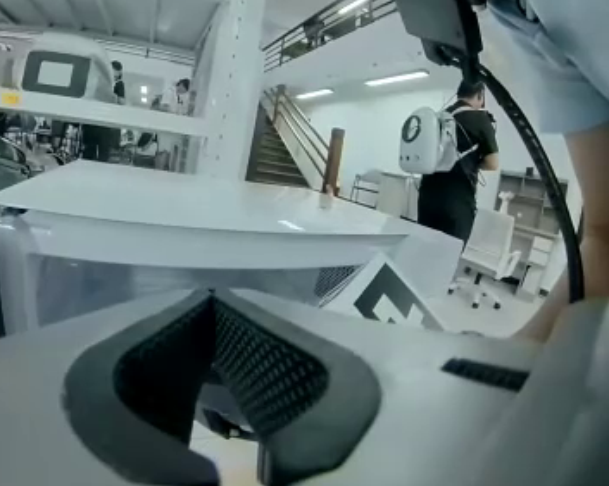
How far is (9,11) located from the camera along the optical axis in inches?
11.94

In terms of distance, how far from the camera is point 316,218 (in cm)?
26.4

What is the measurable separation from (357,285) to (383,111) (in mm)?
4730

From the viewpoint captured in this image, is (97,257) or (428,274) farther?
(428,274)

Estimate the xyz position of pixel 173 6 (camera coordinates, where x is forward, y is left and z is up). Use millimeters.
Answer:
(548, 378, 775)

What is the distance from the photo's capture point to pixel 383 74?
3.893m

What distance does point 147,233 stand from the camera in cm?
13.9

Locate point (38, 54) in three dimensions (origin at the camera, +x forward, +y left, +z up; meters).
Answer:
(0.366, 0.771, 0.540)

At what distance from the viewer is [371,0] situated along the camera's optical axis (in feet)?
9.936

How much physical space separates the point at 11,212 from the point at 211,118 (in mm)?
629

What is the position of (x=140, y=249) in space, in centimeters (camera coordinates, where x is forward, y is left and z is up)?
(14.0, 9.7, -0.8)

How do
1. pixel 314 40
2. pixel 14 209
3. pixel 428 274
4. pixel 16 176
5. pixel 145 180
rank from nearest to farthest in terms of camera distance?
pixel 14 209
pixel 145 180
pixel 428 274
pixel 16 176
pixel 314 40

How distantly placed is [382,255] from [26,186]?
0.806ft

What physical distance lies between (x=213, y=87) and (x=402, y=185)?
12.615 ft

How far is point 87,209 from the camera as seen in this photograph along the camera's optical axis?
0.121 meters

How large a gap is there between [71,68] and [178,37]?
53.8cm

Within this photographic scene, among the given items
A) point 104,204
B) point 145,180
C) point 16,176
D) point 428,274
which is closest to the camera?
point 104,204

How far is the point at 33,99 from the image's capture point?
0.333 m

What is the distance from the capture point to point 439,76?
343.2 centimetres

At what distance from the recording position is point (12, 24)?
383 mm

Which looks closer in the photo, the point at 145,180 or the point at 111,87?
the point at 145,180

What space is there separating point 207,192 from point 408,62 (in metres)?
4.652

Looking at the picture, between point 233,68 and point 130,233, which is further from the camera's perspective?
point 233,68
